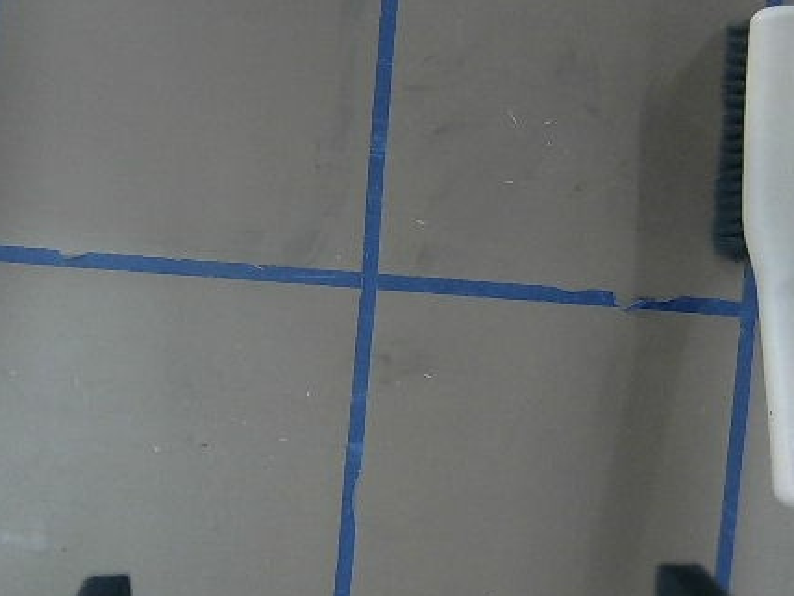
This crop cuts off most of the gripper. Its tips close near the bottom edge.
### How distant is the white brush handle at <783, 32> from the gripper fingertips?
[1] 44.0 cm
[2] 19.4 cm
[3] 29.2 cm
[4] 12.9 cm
1

